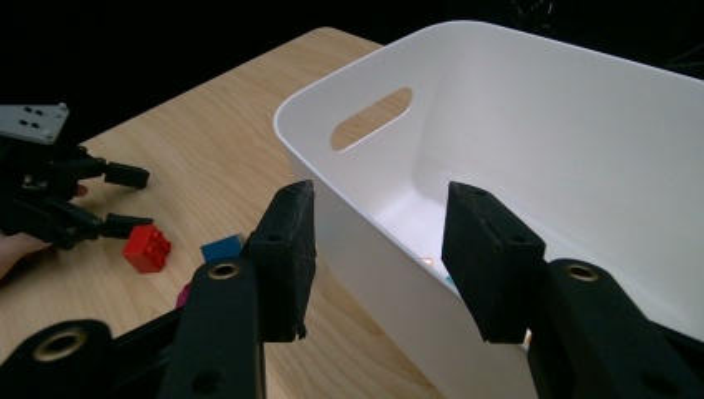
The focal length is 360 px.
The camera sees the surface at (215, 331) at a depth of five centimetres.
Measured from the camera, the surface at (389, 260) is sixteen centimetres away.
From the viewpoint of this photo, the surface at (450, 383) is nineteen centimetres away.
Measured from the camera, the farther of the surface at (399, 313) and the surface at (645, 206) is the surface at (645, 206).
